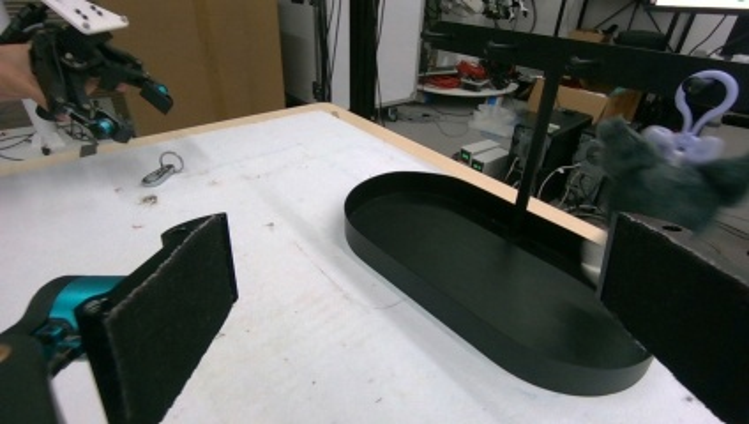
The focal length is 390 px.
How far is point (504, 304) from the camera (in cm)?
31.6
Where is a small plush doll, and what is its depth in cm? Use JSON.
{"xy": [672, 191], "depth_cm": 23.7}
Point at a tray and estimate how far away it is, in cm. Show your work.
Pixel: (502, 287)
Edges: (376, 176), (638, 377)
Apparent size = √((638 - 376)² + (377 - 176)²) = 330 px
Real size ≈ 29.8 cm
Distance from the camera = focal length · real size / apparent size = 390 · 29.8 / 330 = 35.2 cm
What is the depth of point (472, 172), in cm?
57.5
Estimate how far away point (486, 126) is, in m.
2.604
